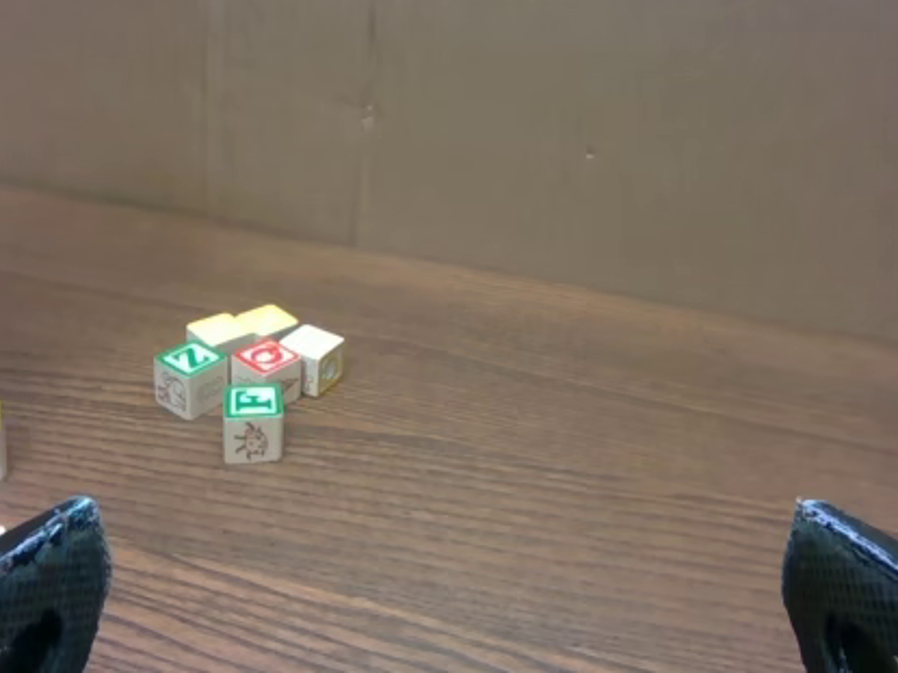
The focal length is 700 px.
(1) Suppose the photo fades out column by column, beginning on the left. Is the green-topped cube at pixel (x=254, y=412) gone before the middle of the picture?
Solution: yes
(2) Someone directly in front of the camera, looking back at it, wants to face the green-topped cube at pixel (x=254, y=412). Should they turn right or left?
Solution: right
